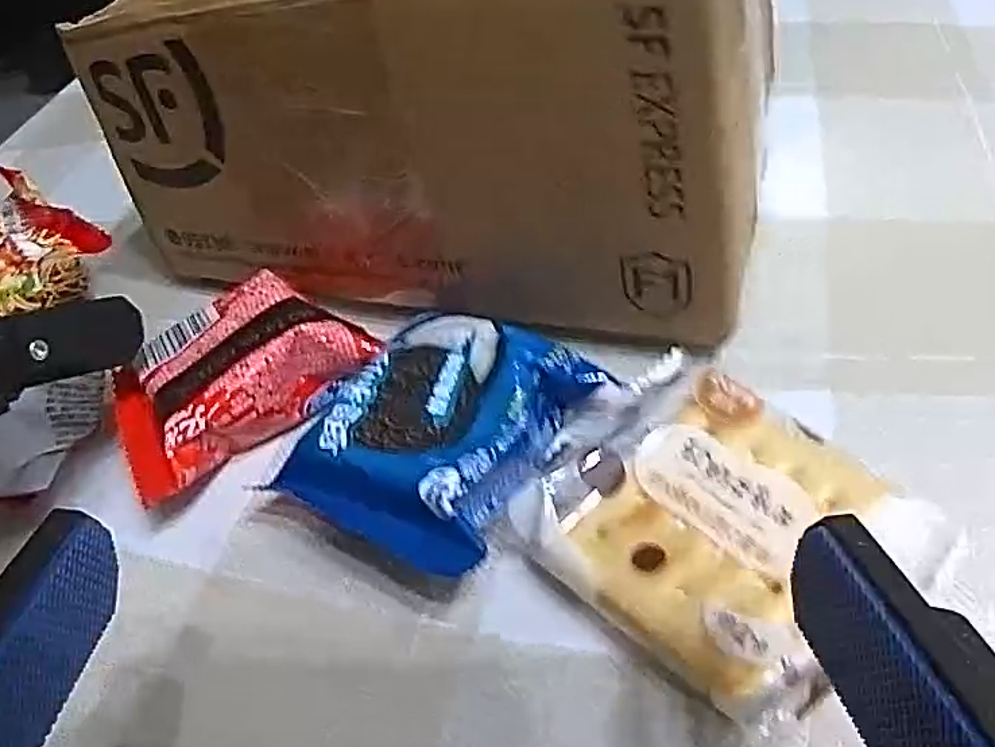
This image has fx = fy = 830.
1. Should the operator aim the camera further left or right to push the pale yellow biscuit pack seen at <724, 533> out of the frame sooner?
left
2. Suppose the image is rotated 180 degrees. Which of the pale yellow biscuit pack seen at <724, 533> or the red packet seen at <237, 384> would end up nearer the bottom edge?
the red packet
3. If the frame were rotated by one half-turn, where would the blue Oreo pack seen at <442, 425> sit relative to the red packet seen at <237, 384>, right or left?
left
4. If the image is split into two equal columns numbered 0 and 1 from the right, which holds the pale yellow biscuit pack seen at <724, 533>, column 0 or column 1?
column 0
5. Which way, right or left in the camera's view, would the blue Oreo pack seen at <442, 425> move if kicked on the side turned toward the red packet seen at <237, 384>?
right
